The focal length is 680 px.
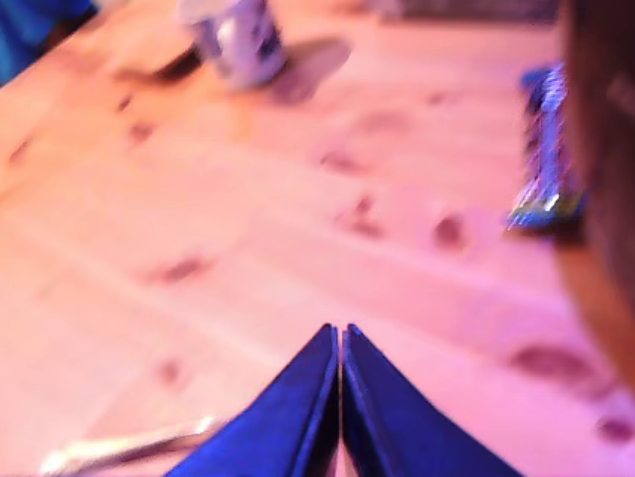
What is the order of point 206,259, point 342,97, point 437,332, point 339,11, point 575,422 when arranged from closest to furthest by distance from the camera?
point 575,422
point 437,332
point 206,259
point 342,97
point 339,11

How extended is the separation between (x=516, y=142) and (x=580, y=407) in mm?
195

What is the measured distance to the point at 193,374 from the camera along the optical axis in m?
0.415

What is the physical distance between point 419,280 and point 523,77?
0.177m

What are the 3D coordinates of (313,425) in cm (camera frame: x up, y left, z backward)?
(-2.5, 0.1, -9.3)

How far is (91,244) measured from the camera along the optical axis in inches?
21.69

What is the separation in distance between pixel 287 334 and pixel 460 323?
0.104 metres

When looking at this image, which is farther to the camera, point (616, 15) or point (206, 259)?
point (206, 259)

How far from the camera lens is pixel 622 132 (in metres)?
0.211

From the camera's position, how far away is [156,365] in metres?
0.431

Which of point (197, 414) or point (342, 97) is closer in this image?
point (197, 414)

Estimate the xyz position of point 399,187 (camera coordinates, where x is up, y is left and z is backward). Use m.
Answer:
(0.035, -0.056, -0.461)

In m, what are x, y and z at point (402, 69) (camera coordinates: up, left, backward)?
(0.142, -0.071, -0.562)

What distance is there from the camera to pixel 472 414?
1.084ft

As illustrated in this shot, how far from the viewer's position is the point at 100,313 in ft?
1.601

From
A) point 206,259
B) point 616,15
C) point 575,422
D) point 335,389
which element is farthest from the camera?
point 206,259

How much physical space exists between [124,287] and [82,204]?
0.140m

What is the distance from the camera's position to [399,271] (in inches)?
16.14

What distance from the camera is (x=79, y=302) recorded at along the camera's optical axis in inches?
19.89

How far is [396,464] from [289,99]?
534 mm

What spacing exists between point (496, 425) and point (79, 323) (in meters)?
0.302

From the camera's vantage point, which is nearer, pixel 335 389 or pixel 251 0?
pixel 335 389

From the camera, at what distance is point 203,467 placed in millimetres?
83
